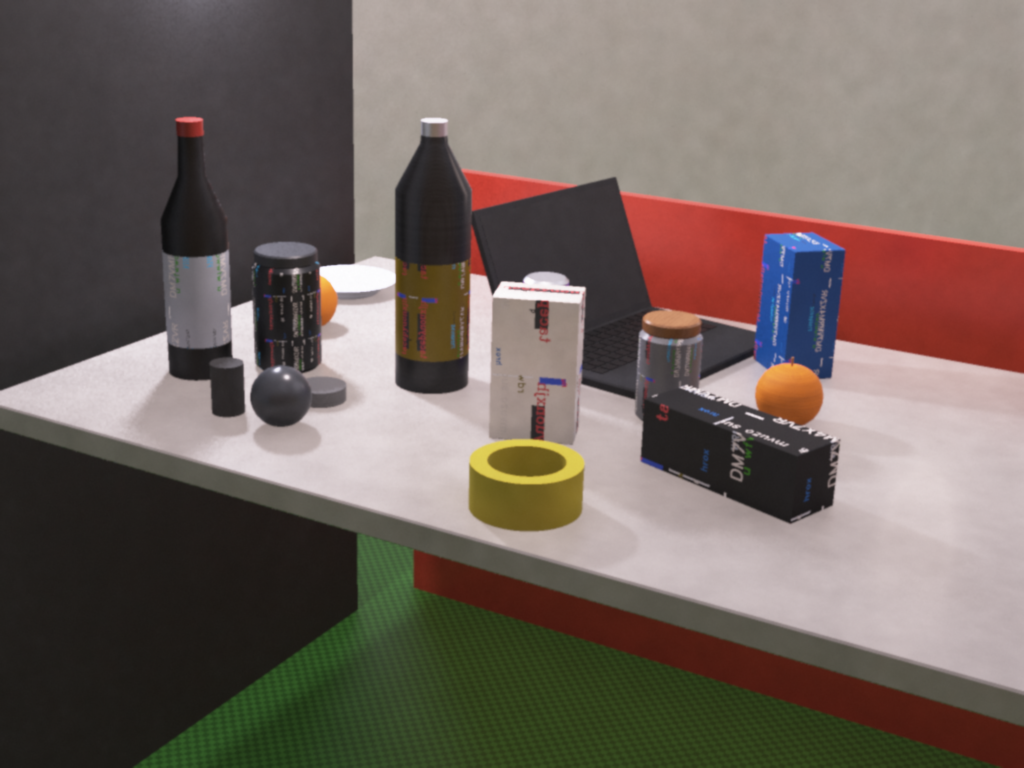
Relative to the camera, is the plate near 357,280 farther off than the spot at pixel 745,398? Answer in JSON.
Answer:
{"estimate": true}
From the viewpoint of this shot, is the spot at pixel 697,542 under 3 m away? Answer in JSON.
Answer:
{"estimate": true}
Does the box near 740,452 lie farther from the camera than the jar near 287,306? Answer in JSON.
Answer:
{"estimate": false}
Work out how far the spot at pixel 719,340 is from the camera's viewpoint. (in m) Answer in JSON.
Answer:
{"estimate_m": 1.8}
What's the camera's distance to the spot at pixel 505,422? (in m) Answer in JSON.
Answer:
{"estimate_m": 1.5}
